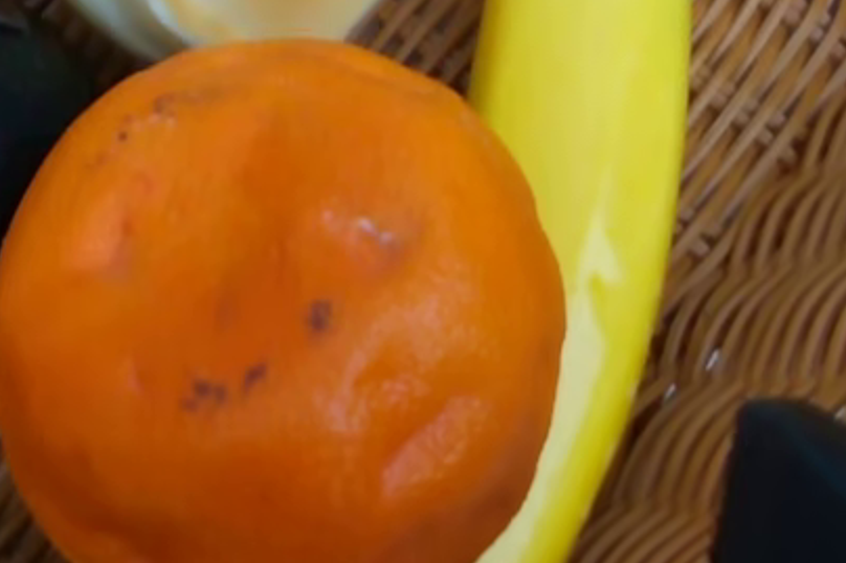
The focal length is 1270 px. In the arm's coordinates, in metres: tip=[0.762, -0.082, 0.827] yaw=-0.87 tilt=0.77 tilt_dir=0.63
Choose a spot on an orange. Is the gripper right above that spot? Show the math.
Orange: at (275, 331)
Where the gripper would land: (285, 458)
Error right in the image ≈ -0.001 m
Error up in the image ≈ 0.013 m
Image right, in the arm's axes = (cos(yaw), sin(yaw)) = (cos(-0.87), sin(-0.87)) = (0.645, -0.764)
Image up, in the arm's axes = (-sin(yaw), cos(yaw)) = (0.764, 0.645)
Move = error right × image right + error up × image up = -0.001 × (0.645, -0.764) + 0.013 × (0.764, 0.645) = (0.009, 0.009) m
Goal = tip + move = (0.762, -0.082) + (0.009, 0.009) = (0.771, -0.073) m
Distance to move = √(0.009² + 0.009²) = 0.013 m
Lined up (within 0.02 m)? 0.013 < 0.02, so yes
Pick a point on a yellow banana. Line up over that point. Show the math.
Yellow banana: at (583, 59)
Where the gripper would land: (285, 458)
Error right in the image ≈ 0.051 m
Error up in the image ≈ 0.067 m
Image right, in the arm's axes = (cos(yaw), sin(yaw)) = (cos(-0.87), sin(-0.87)) = (0.645, -0.764)
Image up, in the arm's axes = (-sin(yaw), cos(yaw)) = (0.764, 0.645)
Move = error right × image right + error up × image up = 0.051 × (0.645, -0.764) + 0.067 × (0.764, 0.645) = (0.084, 0.004) m
Goal = tip + move = (0.762, -0.082) + (0.084, 0.004) = (0.846, -0.078) m
Distance to move = √(0.084² + 0.004²) = 0.084 m
Lined up already (within 0.02 m)? 0.084 ≥ 0.02, so no
